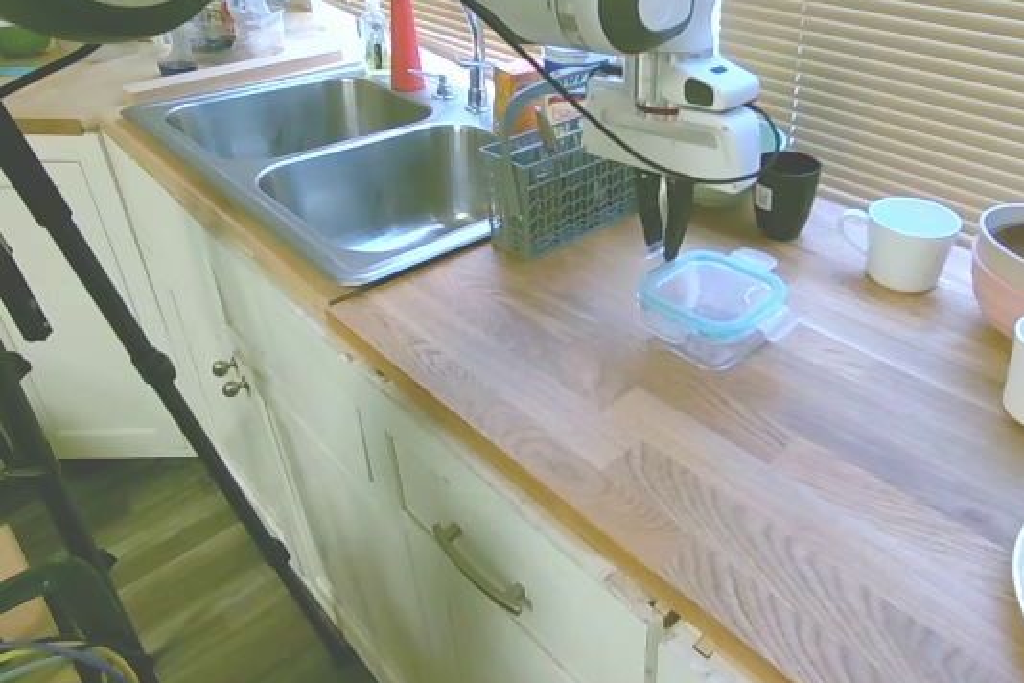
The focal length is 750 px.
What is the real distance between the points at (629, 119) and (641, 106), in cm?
3.7
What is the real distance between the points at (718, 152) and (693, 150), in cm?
2.9
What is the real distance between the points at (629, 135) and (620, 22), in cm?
18.5
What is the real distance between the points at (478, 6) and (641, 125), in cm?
19.7
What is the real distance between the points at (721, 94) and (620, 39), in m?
0.111
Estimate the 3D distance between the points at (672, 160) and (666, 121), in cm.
3.8
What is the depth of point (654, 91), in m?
0.688
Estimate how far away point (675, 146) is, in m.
0.723
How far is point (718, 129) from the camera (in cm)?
68.2
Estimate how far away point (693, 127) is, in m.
0.705
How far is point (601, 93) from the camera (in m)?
0.765
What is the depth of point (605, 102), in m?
0.766
